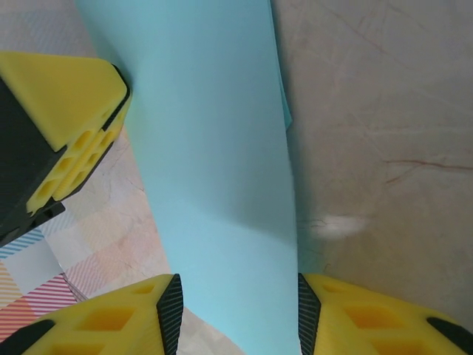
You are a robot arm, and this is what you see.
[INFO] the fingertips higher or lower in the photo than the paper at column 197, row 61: lower
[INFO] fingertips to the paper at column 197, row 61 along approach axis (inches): 1.2
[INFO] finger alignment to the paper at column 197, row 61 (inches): left 0.5 and up 2.6
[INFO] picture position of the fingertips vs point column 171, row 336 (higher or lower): higher
